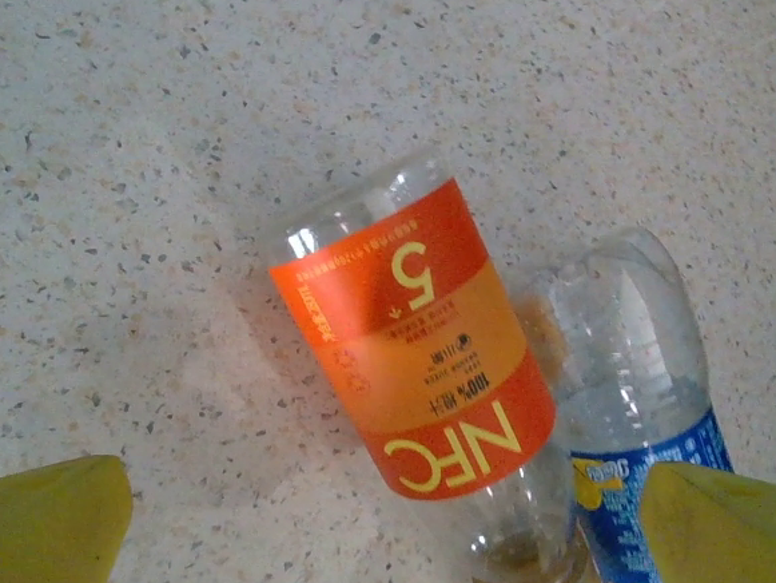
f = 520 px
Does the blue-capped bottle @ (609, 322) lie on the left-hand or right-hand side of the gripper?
Right
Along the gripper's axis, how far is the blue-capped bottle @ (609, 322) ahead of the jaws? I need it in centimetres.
Approx. 7.4 centimetres
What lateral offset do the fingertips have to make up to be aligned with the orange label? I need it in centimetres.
0.4 centimetres to the right
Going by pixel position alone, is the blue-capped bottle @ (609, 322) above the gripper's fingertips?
Yes
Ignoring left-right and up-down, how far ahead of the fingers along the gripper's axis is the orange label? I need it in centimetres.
Approx. 4.2 centimetres
